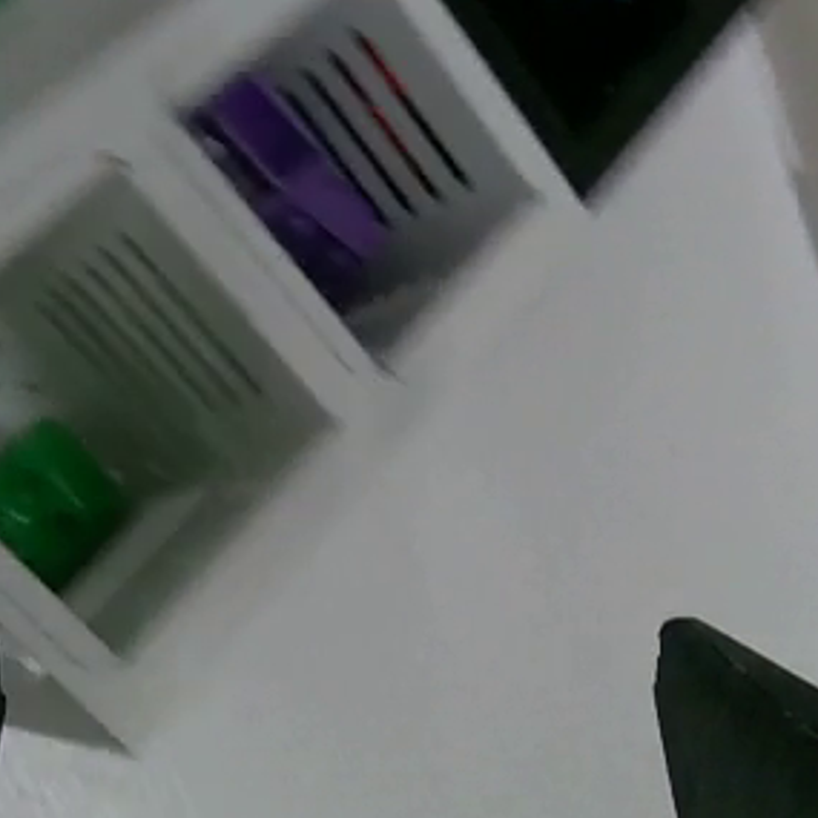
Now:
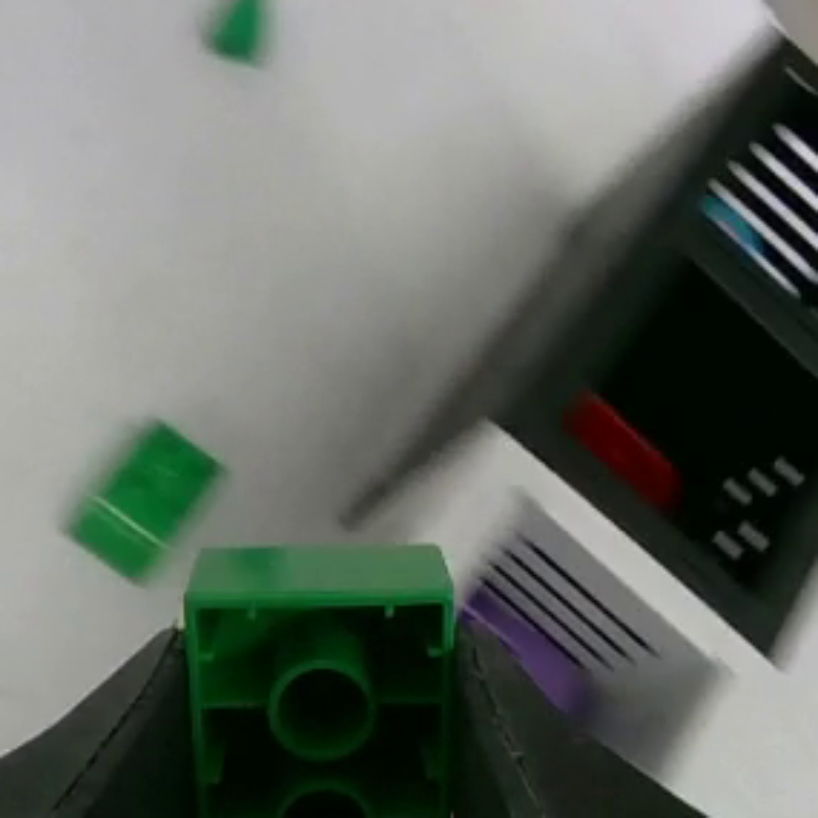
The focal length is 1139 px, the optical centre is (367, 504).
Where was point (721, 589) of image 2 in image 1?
[550, 123]
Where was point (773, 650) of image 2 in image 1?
[588, 194]
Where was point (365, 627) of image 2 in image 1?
moved
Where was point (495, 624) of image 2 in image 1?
[305, 164]
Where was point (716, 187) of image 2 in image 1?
out of view
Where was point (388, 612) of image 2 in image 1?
moved
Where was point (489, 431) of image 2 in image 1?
out of view
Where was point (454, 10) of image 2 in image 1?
out of view
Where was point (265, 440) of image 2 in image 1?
out of view
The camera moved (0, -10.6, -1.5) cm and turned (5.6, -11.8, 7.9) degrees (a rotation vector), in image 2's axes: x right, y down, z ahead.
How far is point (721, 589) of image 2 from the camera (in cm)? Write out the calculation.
In image 1: (550, 123)
Lens distortion: small
With the camera's turn undone = (550, 123) rotated by (-5.6, 11.8, -7.9) degrees = (743, 189)
Disparity in y = 189 − 589 = -400 px
Pixels from centre = 189 − 504 = -315 px
Depth = (focal length × move down − pixels from centre × move ahead) / disparity = (1139 × (-10.6) − (-315) × (-1.5)) / (-400) = (-12073.4 − 472.5) / (-400) = -12545.9 / (-400) = 31.4 cm
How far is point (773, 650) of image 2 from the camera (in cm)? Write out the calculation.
In image 1: (588, 194)
Lens distortion: small
With the camera's turn undone = (588, 194) rotated by (-5.6, 11.8, -7.9) degrees = (796, 251)
Disparity in y = 251 − 650 = -399 px
Pixels from centre = 251 − 504 = -253 px
Depth = (focal length × move down − pixels from centre × move ahead) / disparity = (1139 × (-10.6) − (-253) × (-1.5)) / (-399) = (-12073.4 − 379.5) / (-399) = -12452.9 / (-399) = 31.2 cm
